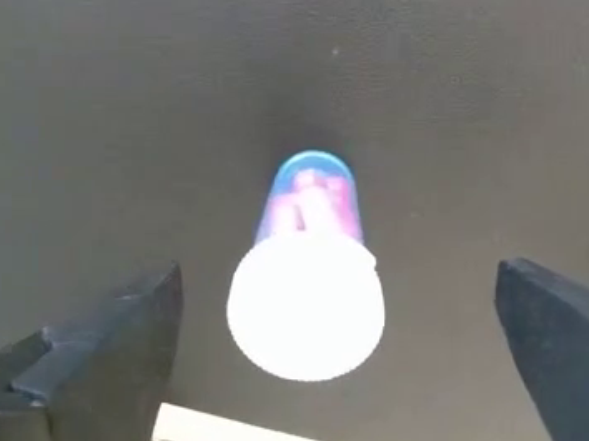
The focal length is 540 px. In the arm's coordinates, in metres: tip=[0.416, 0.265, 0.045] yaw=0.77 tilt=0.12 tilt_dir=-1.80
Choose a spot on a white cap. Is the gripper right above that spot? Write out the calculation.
White cap: pixel (306, 313)
Going straight down, the gripper lands at: (358, 194)
Gap right in the picture ≈ -0.007 m
Gap up in the picture ≈ 0.012 m (measured in the arm's xy plane; from this camera angle, the point appears below the landing spot)
Picture right, in the arm's axes = (cos(yaw), sin(yaw)) = (cos(0.77), sin(0.77)) = (0.718, 0.696)
Picture up, in the arm's axes = (-sin(yaw), cos(yaw)) = (-0.696, 0.718)
Move = gap right × picture right + gap up × picture up = -0.007 × (0.718, 0.696) + 0.012 × (-0.696, 0.718) = (-0.013, 0.004) m
Target = tip + move = (0.416, 0.265) + (-0.013, 0.004) = (0.403, 0.269) m
Distance to move = √((-0.013)² + 0.004²) = 0.014 m
Lined up (within 0.02 m)? 0.014 < 0.02, so yes
